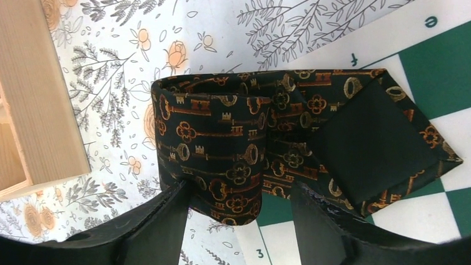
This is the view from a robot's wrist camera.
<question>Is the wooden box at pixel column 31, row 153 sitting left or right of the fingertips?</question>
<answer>left</answer>
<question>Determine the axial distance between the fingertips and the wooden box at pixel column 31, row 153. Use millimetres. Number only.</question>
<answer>68</answer>
